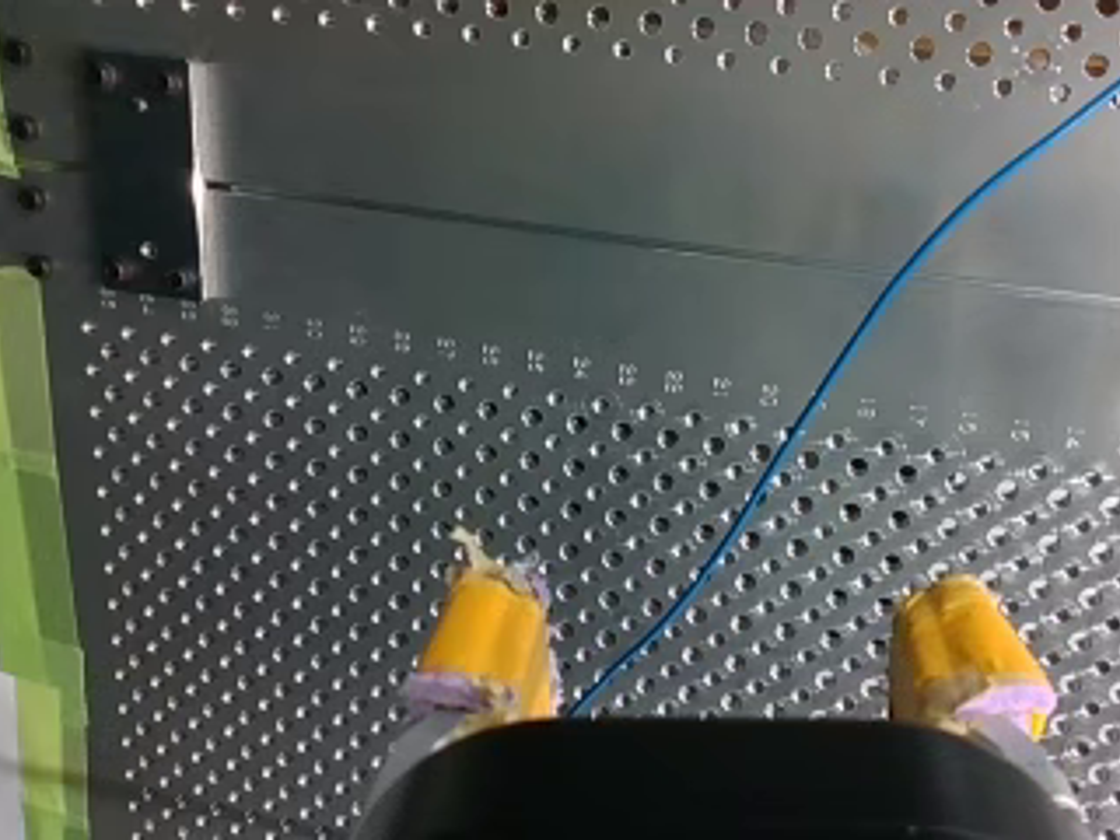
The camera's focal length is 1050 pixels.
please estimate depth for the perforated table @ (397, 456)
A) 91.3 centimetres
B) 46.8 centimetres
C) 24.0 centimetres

B) 46.8 centimetres

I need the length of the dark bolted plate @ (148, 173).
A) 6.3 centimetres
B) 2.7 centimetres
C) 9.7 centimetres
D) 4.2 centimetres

C) 9.7 centimetres

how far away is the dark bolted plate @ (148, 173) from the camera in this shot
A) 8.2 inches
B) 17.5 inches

B) 17.5 inches

